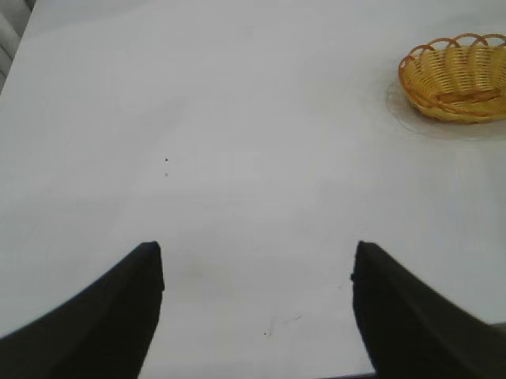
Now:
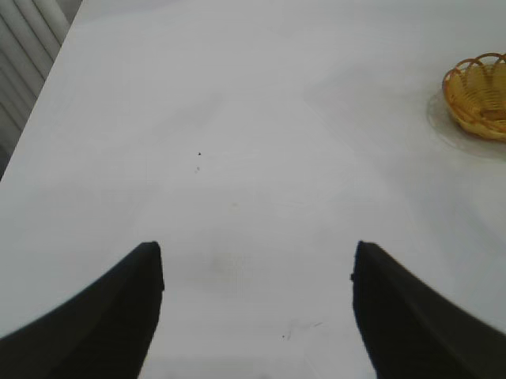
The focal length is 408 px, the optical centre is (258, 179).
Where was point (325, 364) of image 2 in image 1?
[308, 356]
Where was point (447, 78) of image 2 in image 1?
[402, 65]
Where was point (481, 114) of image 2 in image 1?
[438, 98]
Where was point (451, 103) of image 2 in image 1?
[408, 89]
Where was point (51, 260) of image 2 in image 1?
[21, 282]
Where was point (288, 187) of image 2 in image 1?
[258, 185]
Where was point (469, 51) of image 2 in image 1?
[421, 38]
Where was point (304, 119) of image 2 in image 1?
[269, 116]
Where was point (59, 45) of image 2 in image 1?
[10, 58]
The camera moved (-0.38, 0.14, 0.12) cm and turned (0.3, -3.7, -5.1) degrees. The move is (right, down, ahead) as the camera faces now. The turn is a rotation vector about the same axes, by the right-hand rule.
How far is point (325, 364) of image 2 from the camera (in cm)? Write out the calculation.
Same point in image 1: (308, 356)
Lens distortion: small
With the camera's turn undone = (308, 356) rotated by (-0.3, 3.7, 5.1) degrees = (319, 365)
Parallax in x = 319 - 325 = -6 px, too small to triangulate
Depth: about 30.7 cm
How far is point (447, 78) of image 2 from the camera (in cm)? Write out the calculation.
Same point in image 1: (402, 65)
Lens distortion: small
With the camera's turn undone = (402, 65) rotated by (-0.3, 3.7, 5.1) degrees = (442, 79)
Parallax in x = 442 - 447 = -5 px, too small to triangulate
Depth: about 43.9 cm
